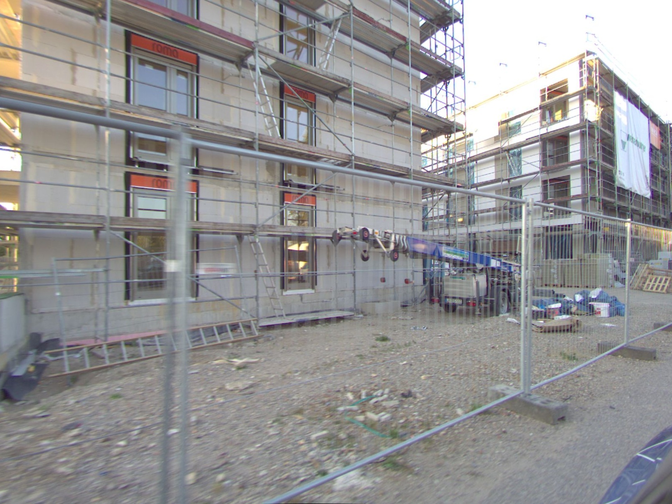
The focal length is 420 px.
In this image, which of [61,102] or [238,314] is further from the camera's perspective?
[238,314]

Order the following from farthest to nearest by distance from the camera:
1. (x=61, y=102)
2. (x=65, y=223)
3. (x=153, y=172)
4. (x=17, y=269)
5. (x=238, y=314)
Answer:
(x=238, y=314), (x=153, y=172), (x=65, y=223), (x=17, y=269), (x=61, y=102)

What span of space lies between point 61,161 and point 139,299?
9.72ft

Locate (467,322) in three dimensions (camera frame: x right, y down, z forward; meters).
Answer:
(3.15, 1.64, 10.24)

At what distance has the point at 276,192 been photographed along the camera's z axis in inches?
434

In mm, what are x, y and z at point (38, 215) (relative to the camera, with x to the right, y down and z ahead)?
(-4764, -560, 6442)

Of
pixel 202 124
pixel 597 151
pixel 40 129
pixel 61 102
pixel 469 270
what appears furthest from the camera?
pixel 597 151

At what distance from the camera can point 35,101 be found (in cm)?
136

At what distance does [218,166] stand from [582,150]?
78.7 feet

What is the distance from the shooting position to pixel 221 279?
387 inches

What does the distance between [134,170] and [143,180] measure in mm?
251

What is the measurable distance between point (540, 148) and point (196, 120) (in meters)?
30.7

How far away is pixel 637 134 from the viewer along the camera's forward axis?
1172 inches

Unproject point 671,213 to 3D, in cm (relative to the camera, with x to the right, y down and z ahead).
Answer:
(2848, -314, 3698)

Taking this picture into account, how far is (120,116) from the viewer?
1.53 meters

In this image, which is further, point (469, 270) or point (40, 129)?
point (469, 270)

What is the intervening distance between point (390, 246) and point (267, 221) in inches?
136

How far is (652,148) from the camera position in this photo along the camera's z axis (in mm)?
32671

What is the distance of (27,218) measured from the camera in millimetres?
6354

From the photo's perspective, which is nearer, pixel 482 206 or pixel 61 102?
pixel 61 102

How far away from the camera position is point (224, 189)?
32.7ft

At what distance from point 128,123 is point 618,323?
1048 centimetres

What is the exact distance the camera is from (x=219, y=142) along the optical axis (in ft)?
6.36
